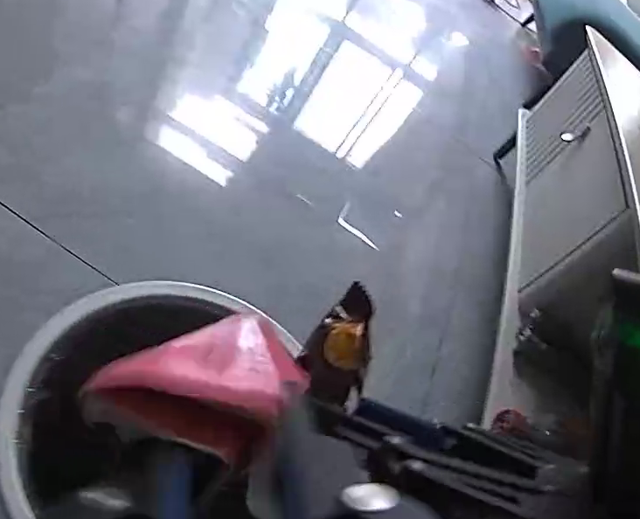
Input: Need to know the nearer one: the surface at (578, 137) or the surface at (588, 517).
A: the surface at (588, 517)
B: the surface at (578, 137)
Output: A: the surface at (588, 517)
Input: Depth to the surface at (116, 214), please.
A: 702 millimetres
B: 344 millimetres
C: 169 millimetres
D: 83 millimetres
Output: A: 702 millimetres
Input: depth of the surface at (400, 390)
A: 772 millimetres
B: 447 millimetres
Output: A: 772 millimetres
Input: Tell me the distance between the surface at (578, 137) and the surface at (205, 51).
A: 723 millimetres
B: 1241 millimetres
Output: A: 723 millimetres
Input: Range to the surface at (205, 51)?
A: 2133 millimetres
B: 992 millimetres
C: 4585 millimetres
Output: B: 992 millimetres
